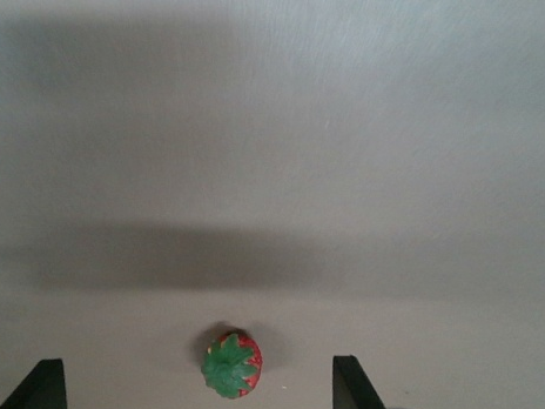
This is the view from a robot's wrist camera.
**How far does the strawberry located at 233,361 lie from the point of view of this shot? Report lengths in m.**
It's about 0.223 m away.

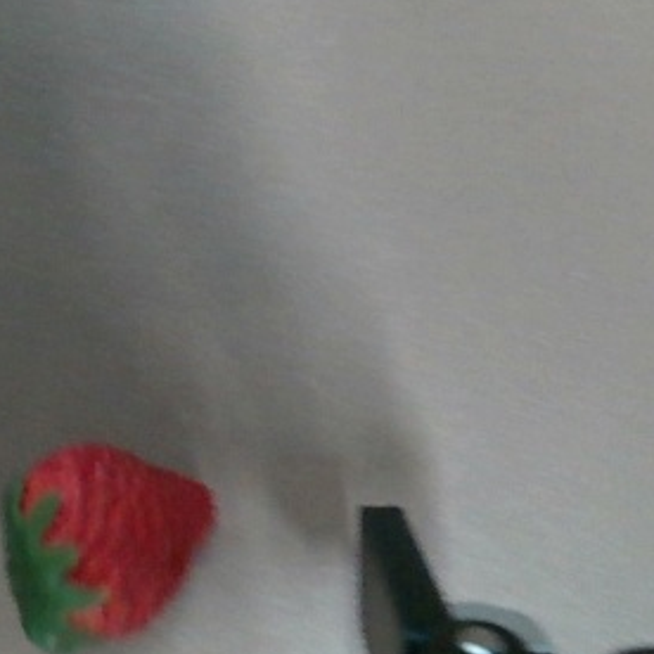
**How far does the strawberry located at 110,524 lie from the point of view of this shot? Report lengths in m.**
It's about 0.154 m away.

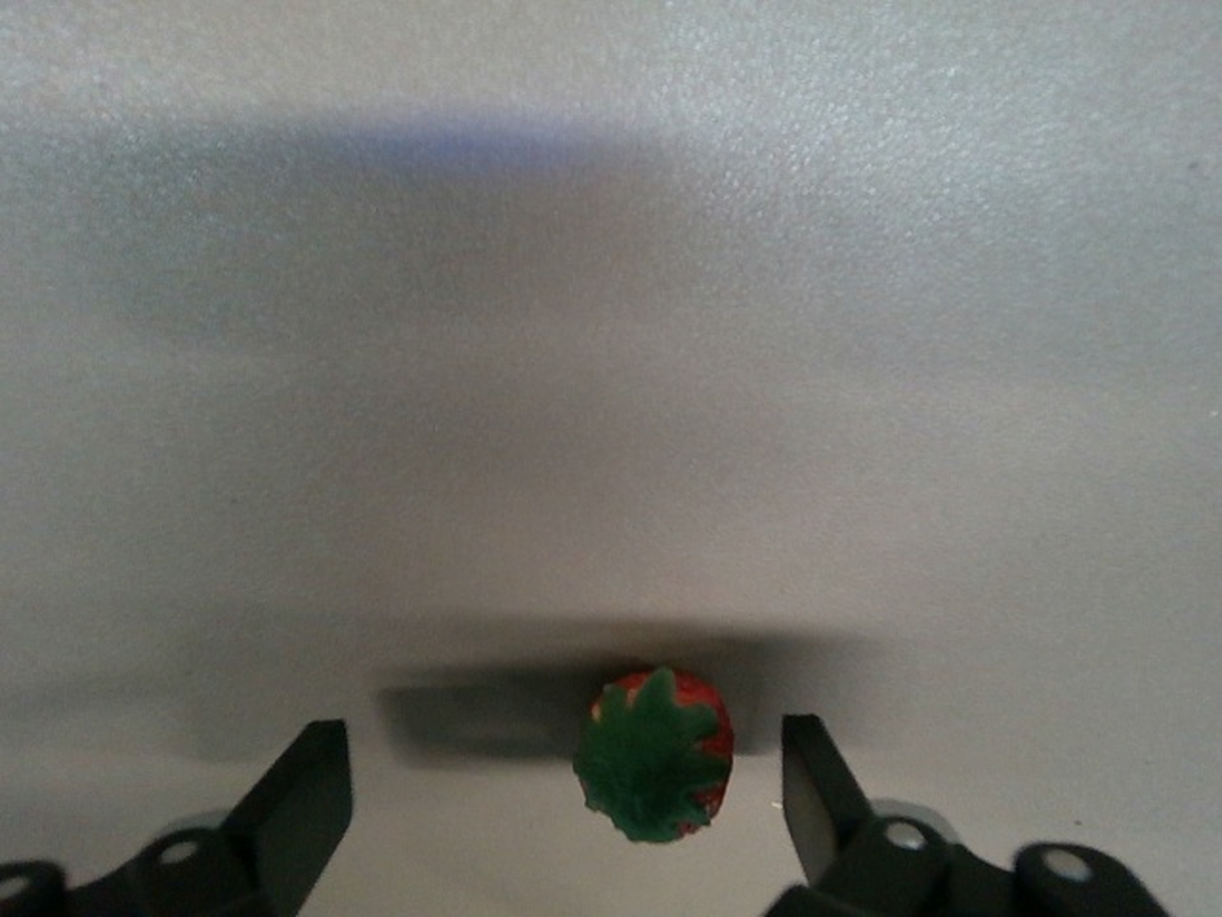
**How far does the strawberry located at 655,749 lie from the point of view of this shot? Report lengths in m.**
It's about 0.136 m away.

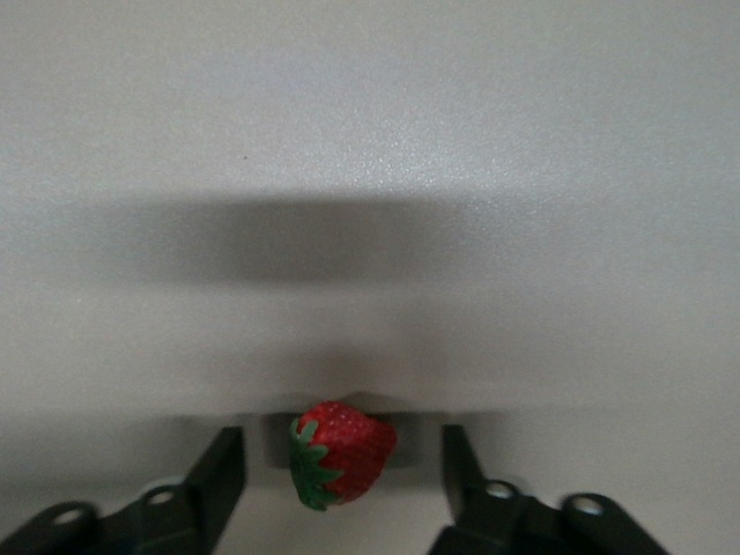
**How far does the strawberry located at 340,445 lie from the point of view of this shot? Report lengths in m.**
It's about 0.138 m away.

